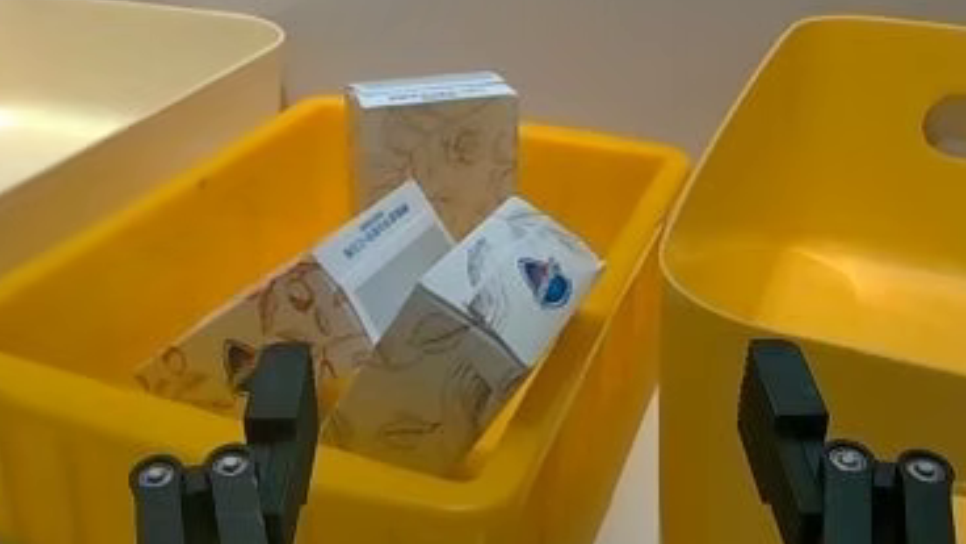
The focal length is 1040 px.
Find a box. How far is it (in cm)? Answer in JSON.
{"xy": [484, 314], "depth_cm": 24.7}
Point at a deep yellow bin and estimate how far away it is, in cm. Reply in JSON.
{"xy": [828, 232], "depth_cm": 48.4}
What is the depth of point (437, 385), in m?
0.25
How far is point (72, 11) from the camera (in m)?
0.61
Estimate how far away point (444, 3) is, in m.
0.53
